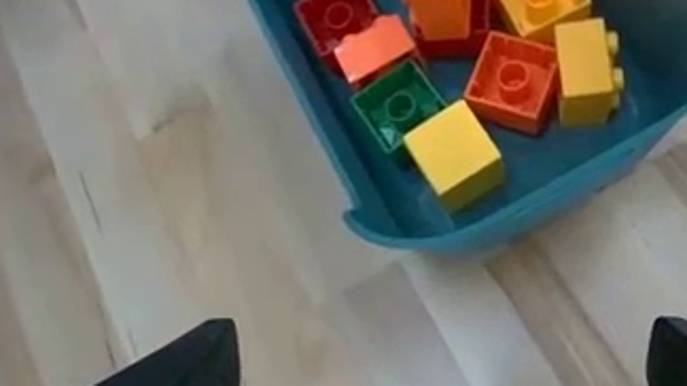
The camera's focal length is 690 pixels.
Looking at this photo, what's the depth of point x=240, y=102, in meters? About 0.35 m from the camera.
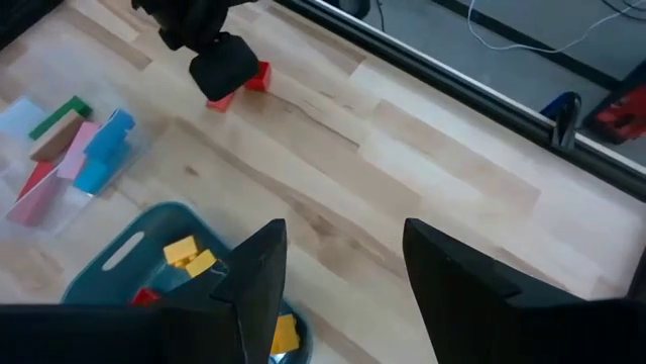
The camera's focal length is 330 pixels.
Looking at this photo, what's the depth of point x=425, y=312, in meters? About 0.09 m from the camera.
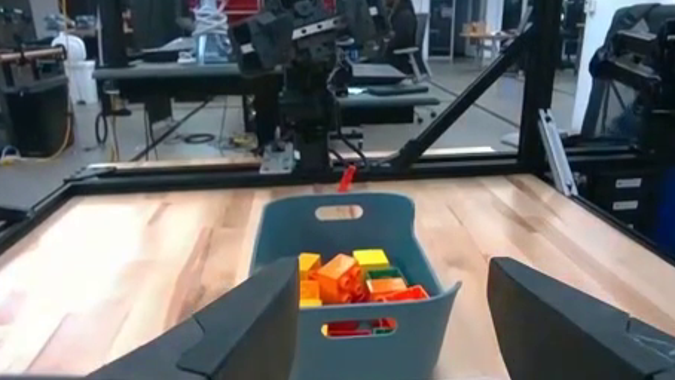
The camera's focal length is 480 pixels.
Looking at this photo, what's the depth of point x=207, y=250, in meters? About 0.56 m from the camera.
